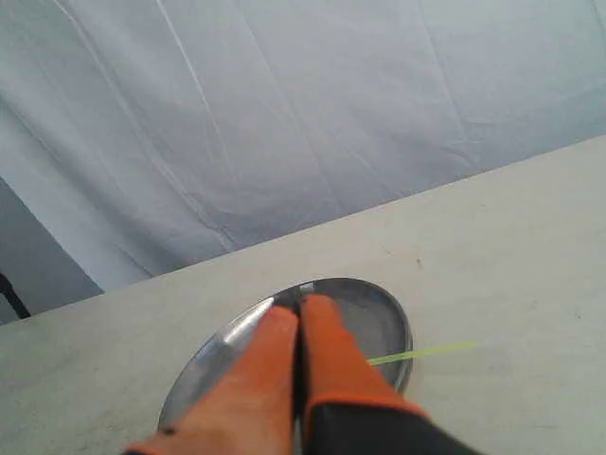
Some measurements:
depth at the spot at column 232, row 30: 71.9 centimetres
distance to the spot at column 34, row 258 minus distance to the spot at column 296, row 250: 31.6 centimetres
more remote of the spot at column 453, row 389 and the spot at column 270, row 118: the spot at column 270, row 118
